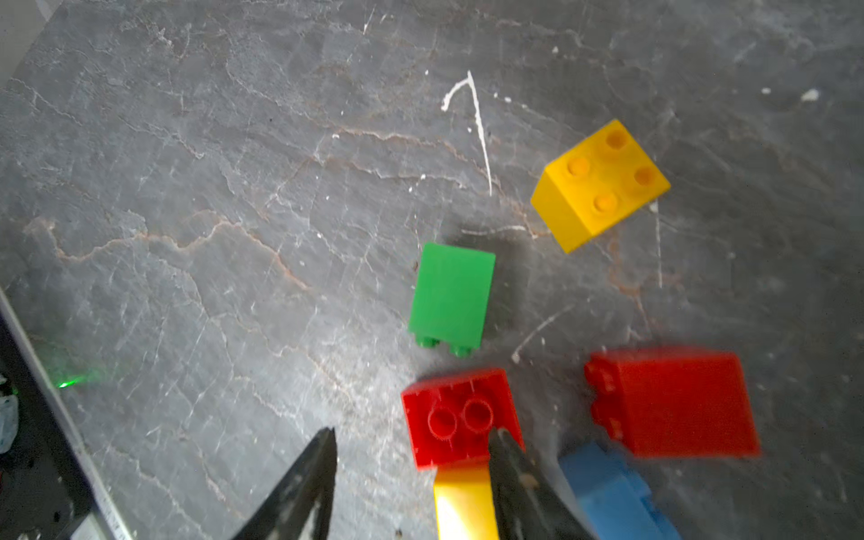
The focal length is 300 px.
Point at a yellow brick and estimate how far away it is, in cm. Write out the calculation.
Pixel: (604, 178)
Opposite edges: (571, 150), (619, 221)
Apparent size = √((619 − 571)² + (221 − 150)²) = 86 px
Real size ≈ 3.1 cm
Distance = focal length × real size ÷ apparent size = 300 × 3.1 ÷ 86 = 10.8 cm
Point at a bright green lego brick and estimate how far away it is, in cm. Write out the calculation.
Pixel: (454, 276)
Opposite edges: (414, 294), (486, 306)
Apparent size = √((486 − 414)² + (306 − 294)²) = 73 px
Real size ≈ 3.1 cm
Distance = focal length × real size ÷ apparent size = 300 × 3.1 ÷ 73 = 12.7 cm
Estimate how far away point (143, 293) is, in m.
0.206
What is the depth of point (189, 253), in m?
0.201
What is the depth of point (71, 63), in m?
0.251
